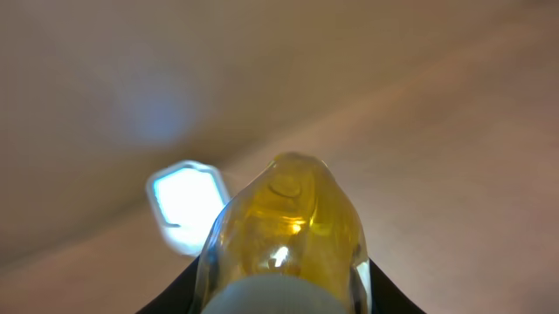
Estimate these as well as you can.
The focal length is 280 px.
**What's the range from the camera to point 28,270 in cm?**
50.3 cm

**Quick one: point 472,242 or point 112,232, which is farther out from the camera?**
point 112,232

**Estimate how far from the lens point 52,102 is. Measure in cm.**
32.5 cm

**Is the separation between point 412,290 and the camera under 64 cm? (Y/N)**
Y

